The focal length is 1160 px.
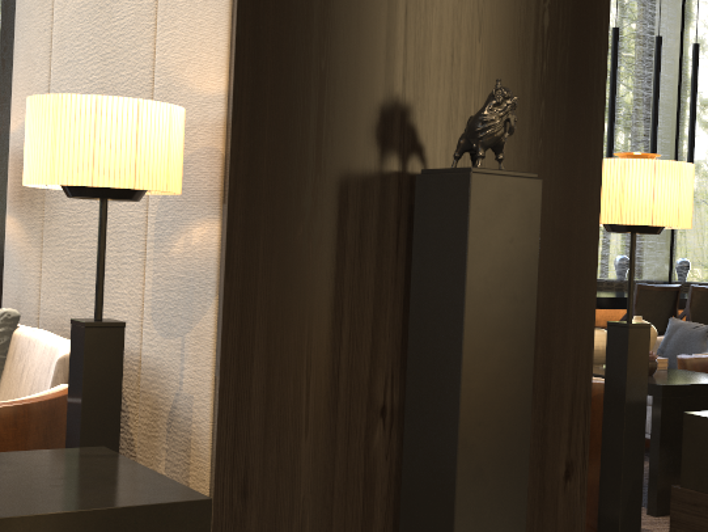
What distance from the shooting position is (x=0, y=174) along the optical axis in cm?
461

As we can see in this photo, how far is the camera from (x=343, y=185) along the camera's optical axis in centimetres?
303

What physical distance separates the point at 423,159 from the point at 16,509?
5.08 ft

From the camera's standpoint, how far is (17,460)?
8.07ft

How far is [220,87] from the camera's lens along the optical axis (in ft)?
9.75

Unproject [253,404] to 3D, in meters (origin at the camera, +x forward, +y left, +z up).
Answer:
(2.92, 0.25, -0.35)

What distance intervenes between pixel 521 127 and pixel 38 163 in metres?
1.39

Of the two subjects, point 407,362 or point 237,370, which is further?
point 407,362

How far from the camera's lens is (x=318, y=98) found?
298 centimetres

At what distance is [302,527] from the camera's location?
9.88 feet

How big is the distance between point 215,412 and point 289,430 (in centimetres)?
20

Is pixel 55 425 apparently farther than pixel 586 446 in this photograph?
No

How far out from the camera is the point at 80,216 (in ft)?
12.6

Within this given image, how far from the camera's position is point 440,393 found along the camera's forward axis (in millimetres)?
2972

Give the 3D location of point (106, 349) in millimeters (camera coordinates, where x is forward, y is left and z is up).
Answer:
(2792, 592, -199)

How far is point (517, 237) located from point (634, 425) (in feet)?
3.58

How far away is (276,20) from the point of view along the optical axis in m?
2.91

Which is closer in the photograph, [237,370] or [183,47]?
[237,370]

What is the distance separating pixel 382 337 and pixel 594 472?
1.35 m

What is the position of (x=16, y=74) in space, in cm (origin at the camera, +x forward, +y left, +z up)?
(451, 131, 74)

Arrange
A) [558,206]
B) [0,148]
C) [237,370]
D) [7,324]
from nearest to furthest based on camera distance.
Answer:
[237,370]
[558,206]
[7,324]
[0,148]

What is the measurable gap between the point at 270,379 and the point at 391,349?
0.38m

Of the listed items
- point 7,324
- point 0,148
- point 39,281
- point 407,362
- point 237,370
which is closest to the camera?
point 237,370
